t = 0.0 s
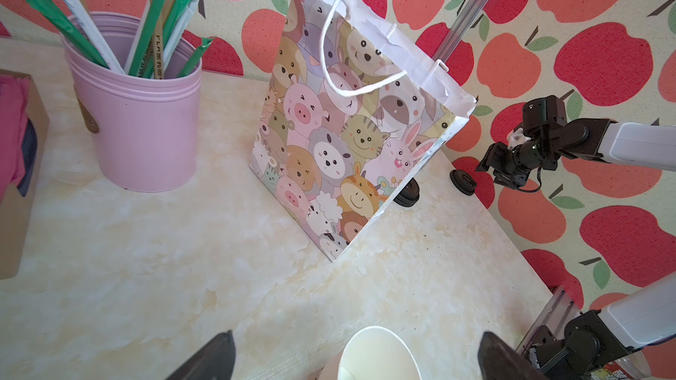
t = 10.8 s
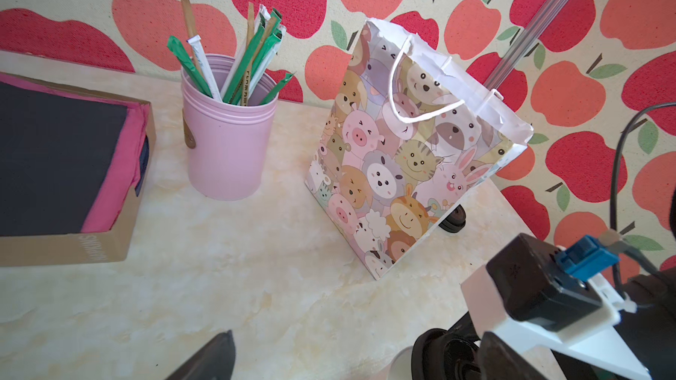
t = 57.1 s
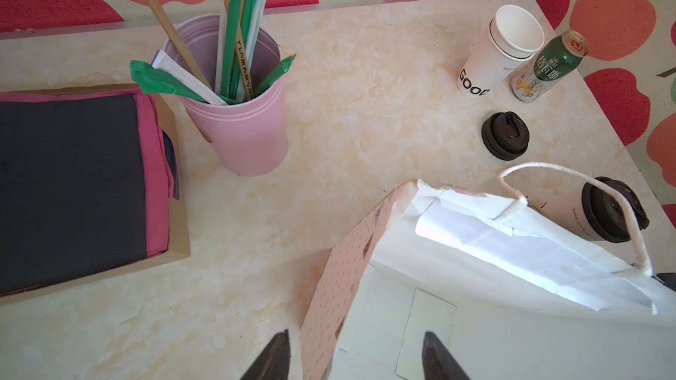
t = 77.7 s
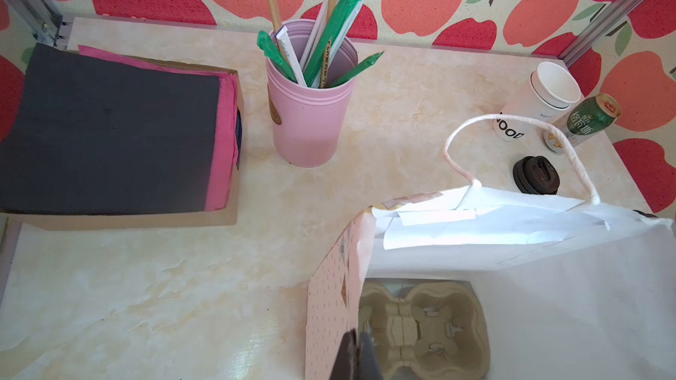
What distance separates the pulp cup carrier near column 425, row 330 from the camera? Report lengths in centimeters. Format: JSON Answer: {"result_cm": 32}
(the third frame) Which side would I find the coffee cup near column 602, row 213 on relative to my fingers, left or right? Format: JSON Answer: {"result": "right"}
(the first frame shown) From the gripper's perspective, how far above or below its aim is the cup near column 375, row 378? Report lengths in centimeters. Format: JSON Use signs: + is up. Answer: {"up_cm": -23}
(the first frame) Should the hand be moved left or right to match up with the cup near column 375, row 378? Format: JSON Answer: {"result": "right"}
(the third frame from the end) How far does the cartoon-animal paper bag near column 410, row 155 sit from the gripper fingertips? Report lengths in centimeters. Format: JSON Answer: {"result_cm": 24}
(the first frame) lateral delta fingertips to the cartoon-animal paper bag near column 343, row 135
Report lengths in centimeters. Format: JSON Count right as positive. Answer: {"right_cm": -1}
